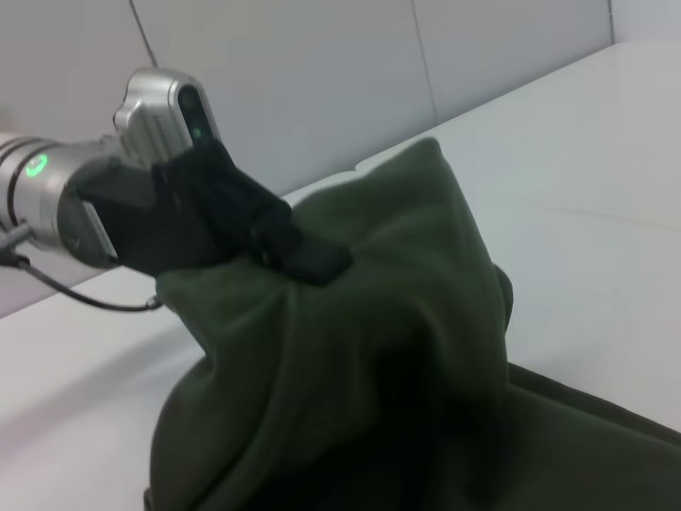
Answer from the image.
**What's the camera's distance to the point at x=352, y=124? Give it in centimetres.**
94.7 centimetres

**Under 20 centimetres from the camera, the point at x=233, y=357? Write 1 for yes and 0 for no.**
0

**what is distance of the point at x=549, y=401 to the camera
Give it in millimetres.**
353 millimetres

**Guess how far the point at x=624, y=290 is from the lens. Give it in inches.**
17.4 inches

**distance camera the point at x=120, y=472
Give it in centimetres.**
42.6 centimetres

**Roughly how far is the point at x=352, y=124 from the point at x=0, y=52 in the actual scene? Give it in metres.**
0.455 metres

